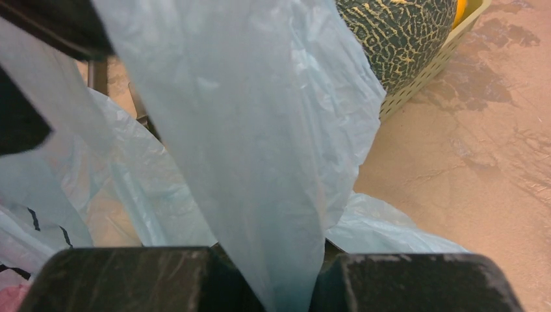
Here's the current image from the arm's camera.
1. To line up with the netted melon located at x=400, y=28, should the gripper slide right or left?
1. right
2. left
1
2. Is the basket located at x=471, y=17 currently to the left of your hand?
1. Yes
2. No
2
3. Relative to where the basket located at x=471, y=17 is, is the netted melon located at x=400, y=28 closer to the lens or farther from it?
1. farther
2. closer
2
